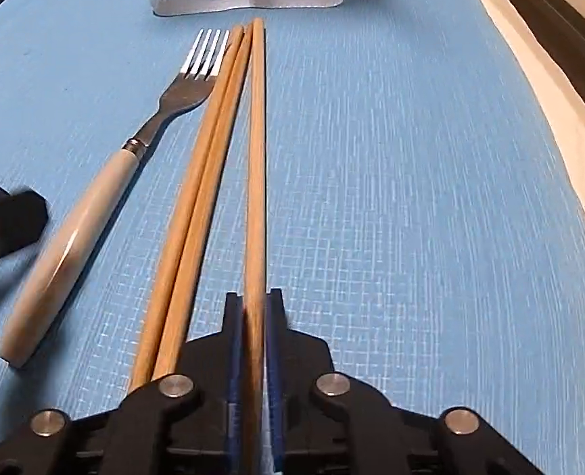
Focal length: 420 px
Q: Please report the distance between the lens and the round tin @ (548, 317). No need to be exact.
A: no round tin in this image
Q: Locate the single wooden chopstick and estimate the distance from the camera (m).
A: (256, 169), 0.16 meters
